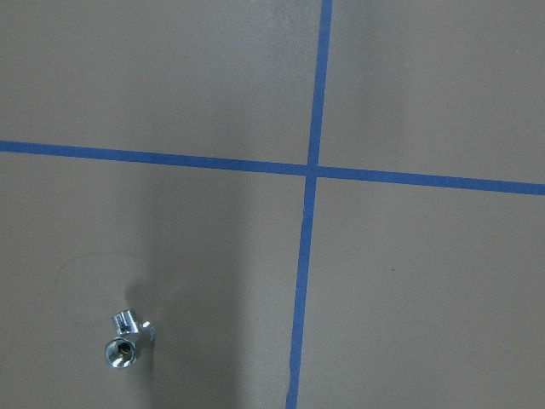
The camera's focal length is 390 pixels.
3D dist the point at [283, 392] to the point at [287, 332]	5.7 centimeters
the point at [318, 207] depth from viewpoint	36.9 centimeters
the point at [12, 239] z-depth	37.2 centimeters
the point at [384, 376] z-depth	37.0 centimeters
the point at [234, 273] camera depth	37.1 centimeters
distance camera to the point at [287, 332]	37.0 centimeters
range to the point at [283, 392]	37.1 centimeters
